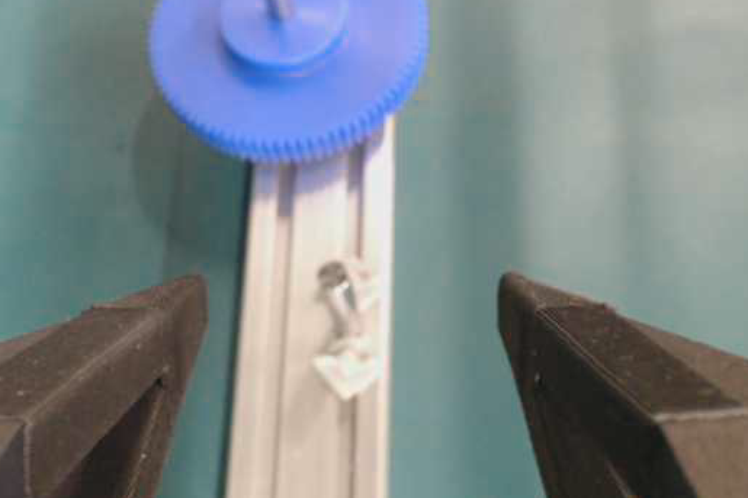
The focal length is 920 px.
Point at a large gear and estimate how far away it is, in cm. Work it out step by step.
Location: (283, 74)
Opposite edges: (150, 42), (426, 42)
Span in the image = 426 - 150 = 276 px
Actual span ≈ 12.4 cm
Depth = focal length × actual span / span in the image = 920 × 12.4 / 276 = 41.3 cm
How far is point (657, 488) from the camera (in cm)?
9.6
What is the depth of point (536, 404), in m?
0.145
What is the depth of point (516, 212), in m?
0.420
